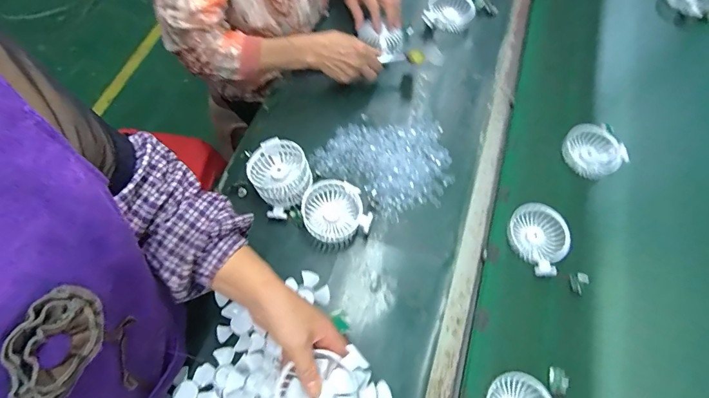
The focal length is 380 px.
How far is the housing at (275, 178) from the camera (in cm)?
61.0
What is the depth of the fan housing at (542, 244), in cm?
60.6
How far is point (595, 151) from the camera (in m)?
0.655
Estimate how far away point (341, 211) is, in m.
0.572
